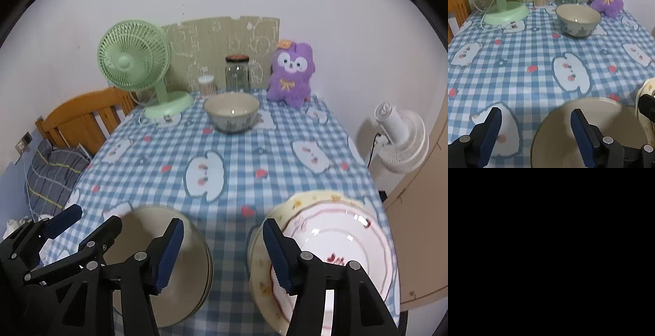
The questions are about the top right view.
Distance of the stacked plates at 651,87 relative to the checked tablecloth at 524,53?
About 29.7 centimeters
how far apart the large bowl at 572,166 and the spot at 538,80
About 19.2 centimeters
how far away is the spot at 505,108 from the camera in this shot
About 25.4 centimeters
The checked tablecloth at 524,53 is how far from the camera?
About 34.7 centimeters
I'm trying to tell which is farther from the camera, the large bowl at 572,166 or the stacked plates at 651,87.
The stacked plates
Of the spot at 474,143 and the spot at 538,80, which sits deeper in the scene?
The spot at 538,80
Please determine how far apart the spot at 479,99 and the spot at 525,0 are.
About 48.0 centimeters
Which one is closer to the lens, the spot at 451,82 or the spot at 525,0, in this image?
The spot at 451,82
